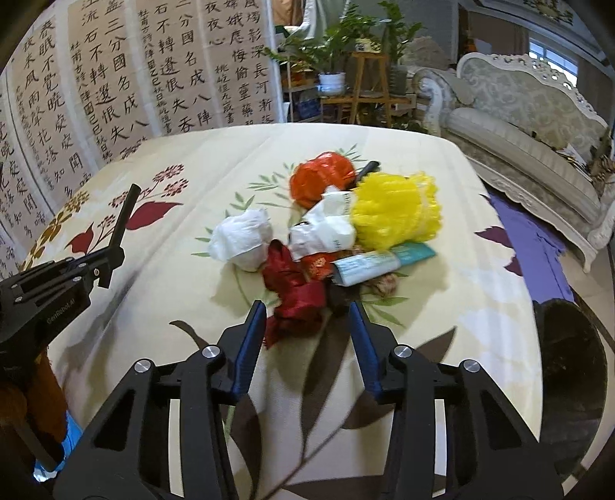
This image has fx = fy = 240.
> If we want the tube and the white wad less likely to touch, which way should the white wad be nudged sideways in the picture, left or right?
Left
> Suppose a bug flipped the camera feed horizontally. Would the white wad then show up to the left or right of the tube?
Right
